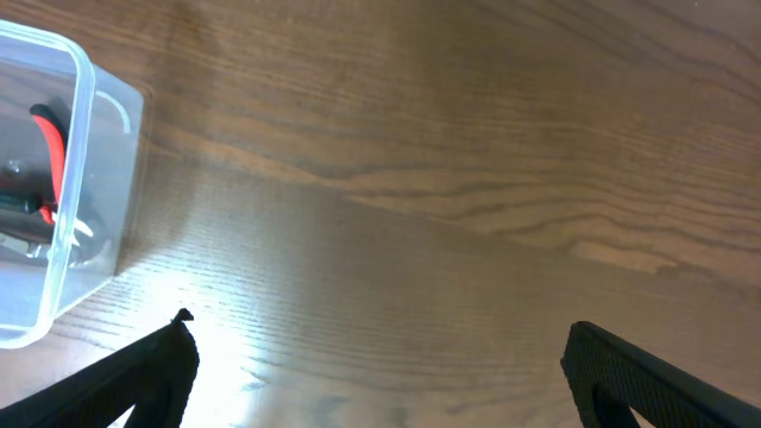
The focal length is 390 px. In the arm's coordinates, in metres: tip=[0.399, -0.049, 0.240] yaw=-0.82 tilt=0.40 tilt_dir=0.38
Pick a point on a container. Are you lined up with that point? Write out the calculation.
Container: at (51, 76)
Going straight down, the gripper lands at: (335, 236)
Offset right in the picture ≈ -0.221 m
Offset up in the picture ≈ 0.130 m
Picture right, in the arm's axes = (cos(yaw), sin(yaw)) = (cos(-0.82), sin(-0.82)) = (0.682, -0.731)
Picture up, in the arm's axes = (-sin(yaw), cos(yaw)) = (0.731, 0.682)
Move = offset right * picture right + offset up * picture up = -0.221 * (0.682, -0.731) + 0.130 * (0.731, 0.682) = (-0.056, 0.250) m
Target = tip + move = (0.399, -0.049) + (-0.056, 0.250) = (0.343, 0.201) m
Length of the move = sqrt((-0.056)^2 + 0.250^2) = 0.256 m
Lined up (within 0.02 m)? 0.256 >= 0.02, so no
